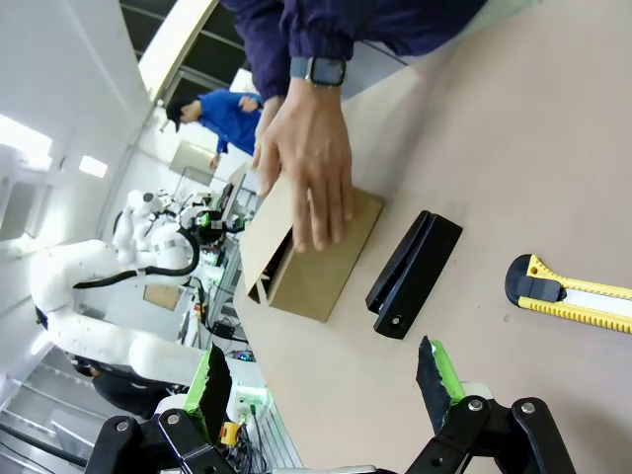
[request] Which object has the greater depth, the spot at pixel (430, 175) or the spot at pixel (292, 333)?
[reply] The spot at pixel (292, 333)
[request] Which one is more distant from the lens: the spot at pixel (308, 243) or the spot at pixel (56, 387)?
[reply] The spot at pixel (56, 387)
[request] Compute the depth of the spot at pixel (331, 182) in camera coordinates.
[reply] 0.396 metres
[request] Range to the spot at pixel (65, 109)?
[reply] 2.542 metres
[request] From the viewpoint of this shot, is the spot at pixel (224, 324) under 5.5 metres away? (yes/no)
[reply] Yes
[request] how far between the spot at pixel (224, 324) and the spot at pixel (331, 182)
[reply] 2.147 metres
